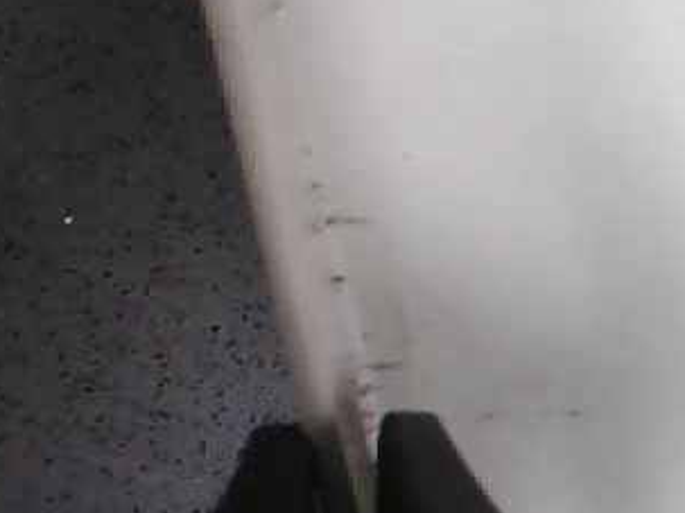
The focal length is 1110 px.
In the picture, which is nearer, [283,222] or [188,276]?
[283,222]

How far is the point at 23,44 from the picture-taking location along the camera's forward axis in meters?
0.267

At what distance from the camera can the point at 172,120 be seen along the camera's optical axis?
26.4 centimetres

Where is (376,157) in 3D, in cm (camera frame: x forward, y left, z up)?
(13.4, -0.4, 1.2)

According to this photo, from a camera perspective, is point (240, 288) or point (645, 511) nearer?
point (645, 511)

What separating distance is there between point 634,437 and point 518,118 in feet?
0.136

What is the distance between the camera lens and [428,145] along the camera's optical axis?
0.440ft

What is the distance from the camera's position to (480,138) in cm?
13.4

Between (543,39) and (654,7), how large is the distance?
0.014 meters

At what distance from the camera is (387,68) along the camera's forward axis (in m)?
0.133

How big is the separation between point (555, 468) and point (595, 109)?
0.144ft

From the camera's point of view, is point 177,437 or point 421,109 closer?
point 421,109

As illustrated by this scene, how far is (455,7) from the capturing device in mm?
133

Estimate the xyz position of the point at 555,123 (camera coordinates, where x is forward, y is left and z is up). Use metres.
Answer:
(0.135, -0.026, 0.016)

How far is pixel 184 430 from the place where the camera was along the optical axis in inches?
9.95

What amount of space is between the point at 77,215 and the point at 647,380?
0.158 metres

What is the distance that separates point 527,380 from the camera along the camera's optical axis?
136 mm

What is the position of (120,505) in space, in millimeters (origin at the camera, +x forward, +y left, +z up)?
(249, 49, -54)

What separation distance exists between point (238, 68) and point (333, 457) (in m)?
0.051

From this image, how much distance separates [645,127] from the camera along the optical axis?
0.447 feet

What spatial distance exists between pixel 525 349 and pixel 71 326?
145mm
